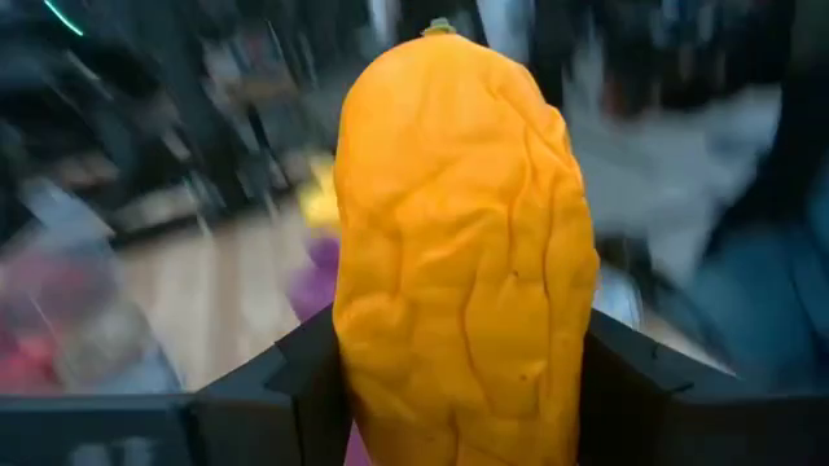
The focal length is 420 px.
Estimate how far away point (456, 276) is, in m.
0.069
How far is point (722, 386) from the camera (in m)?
0.062
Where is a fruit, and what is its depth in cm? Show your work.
Location: (460, 246)
Edges: (339, 268), (593, 228)
Apparent span = sqrt((593 - 339)^2 + (268 - 228)^2) = 257 px
Actual span ≈ 4.6 cm
Distance = focal length * actual span / apparent span = 420 * 4.6 / 257 = 7.5 cm
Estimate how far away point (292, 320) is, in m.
0.456
